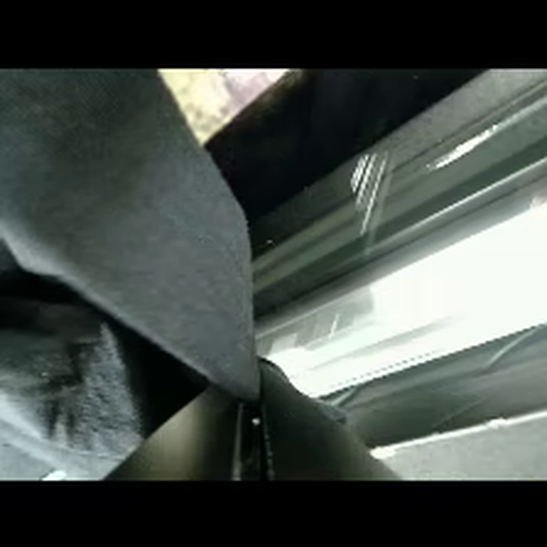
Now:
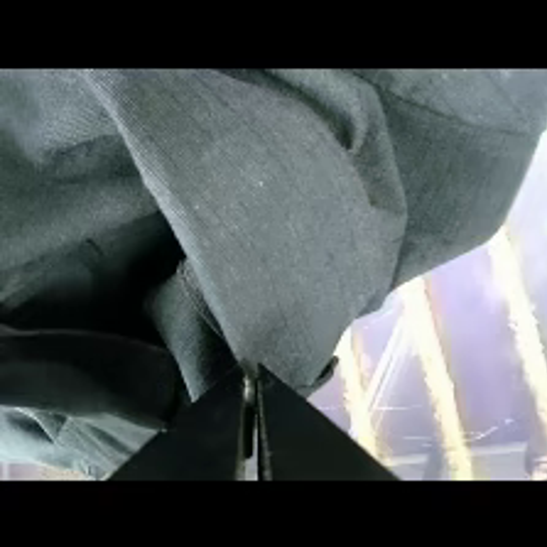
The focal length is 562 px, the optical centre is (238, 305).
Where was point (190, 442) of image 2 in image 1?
on the gripper
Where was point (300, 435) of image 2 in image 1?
on the gripper
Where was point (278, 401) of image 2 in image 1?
on the gripper
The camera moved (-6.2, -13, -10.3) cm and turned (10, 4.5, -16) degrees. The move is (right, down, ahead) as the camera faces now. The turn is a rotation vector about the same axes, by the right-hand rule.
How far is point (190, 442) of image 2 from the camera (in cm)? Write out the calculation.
In image 1: it moves with the camera, so can't triangulate
Estimated depth: about 13.5 cm
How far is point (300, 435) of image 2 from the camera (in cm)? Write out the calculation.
In image 1: it moves with the camera, so can't triangulate
Estimated depth: about 14.2 cm
